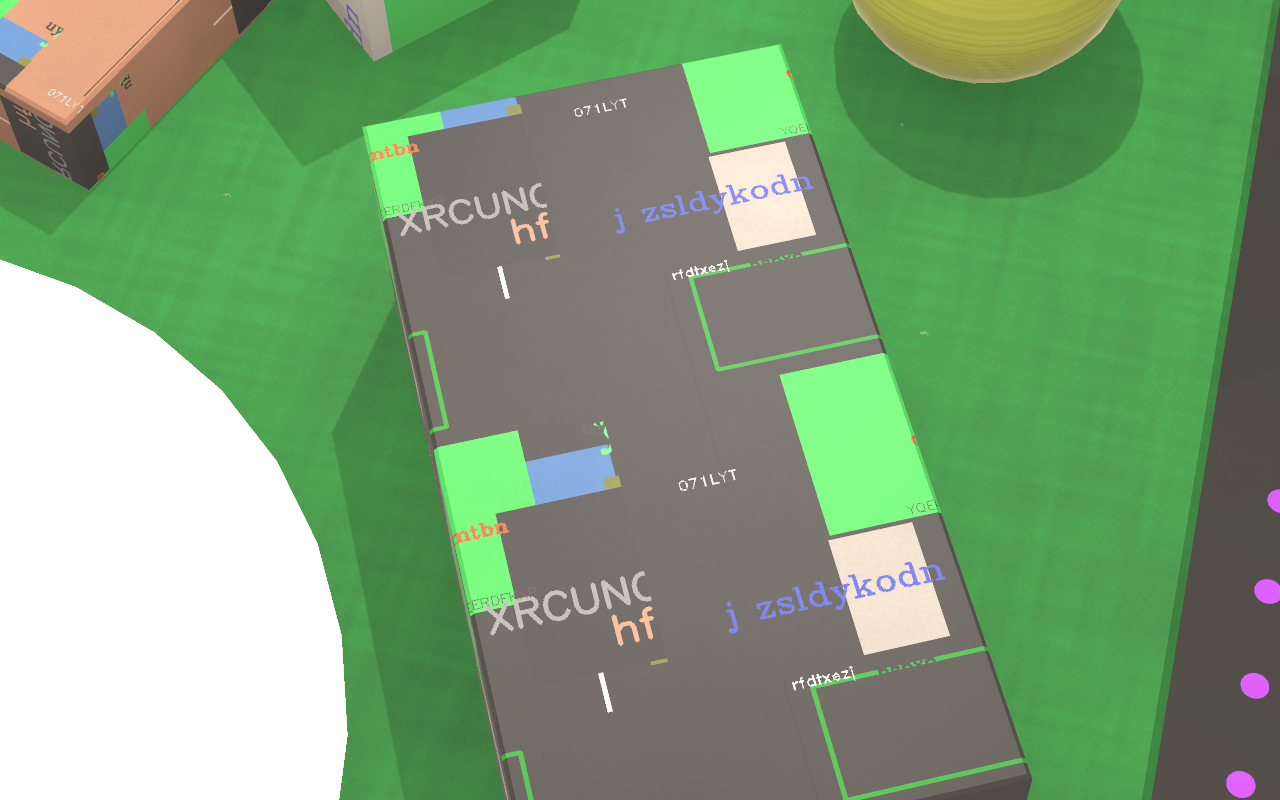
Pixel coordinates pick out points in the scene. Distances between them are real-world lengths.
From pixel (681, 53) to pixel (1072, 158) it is 95 millimetres.
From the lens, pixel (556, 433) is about 465 millimetres away.
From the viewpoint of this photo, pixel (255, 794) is 480 millimetres away.
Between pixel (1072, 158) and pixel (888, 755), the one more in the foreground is pixel (888, 755).
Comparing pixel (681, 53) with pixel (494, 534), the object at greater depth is pixel (681, 53).
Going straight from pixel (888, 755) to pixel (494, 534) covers 82 millimetres.
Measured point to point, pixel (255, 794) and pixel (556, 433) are 92 millimetres apart.
